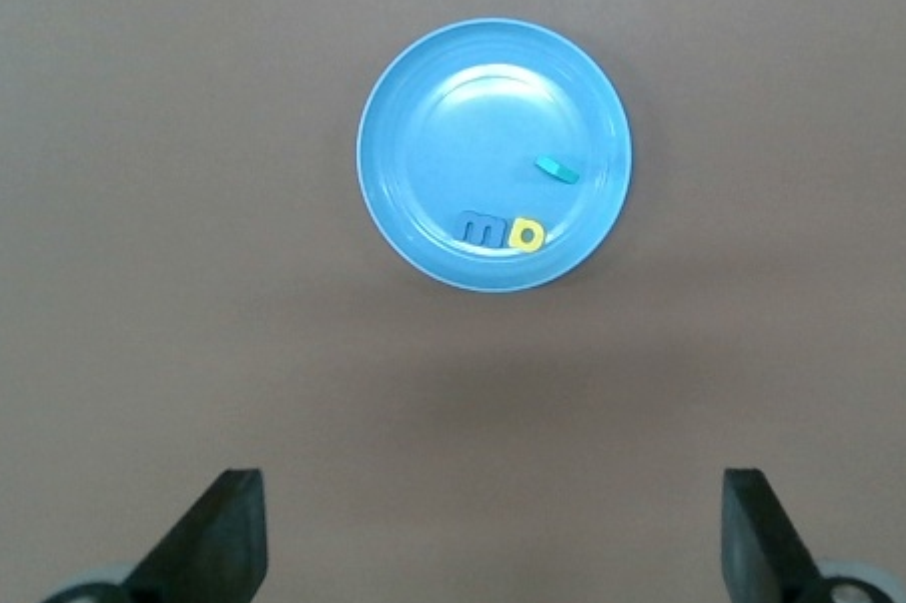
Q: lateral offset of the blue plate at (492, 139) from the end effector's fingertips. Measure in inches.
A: Best guess: 1.2 in to the left.
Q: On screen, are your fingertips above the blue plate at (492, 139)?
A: No.
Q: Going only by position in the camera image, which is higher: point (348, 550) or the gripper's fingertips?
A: In the camera image, the gripper's fingertips appear higher than point (348, 550).
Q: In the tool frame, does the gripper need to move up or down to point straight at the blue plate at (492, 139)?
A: Shift up.
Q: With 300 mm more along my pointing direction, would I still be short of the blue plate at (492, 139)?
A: Yes.
